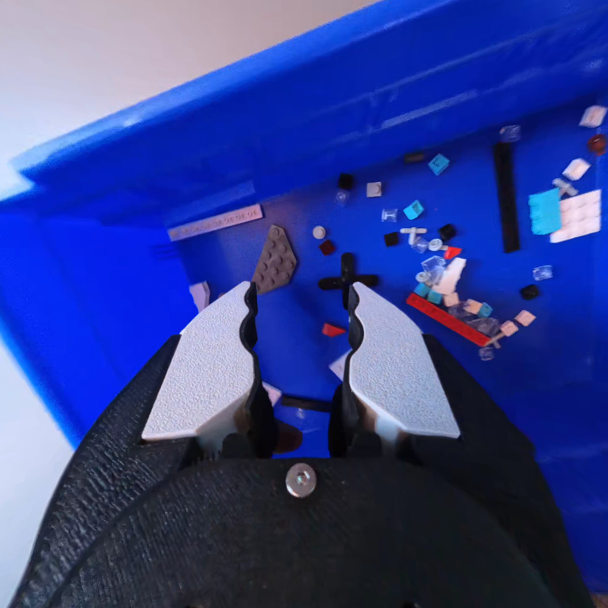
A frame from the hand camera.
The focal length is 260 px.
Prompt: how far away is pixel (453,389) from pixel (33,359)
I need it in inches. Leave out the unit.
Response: 5.5

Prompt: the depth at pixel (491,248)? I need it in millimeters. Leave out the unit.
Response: 164

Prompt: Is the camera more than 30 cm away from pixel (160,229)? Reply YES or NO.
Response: NO

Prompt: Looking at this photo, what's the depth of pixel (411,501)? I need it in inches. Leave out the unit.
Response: 1.8

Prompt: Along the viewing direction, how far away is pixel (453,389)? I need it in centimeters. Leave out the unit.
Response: 7.1

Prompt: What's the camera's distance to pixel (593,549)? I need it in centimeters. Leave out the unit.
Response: 11.5

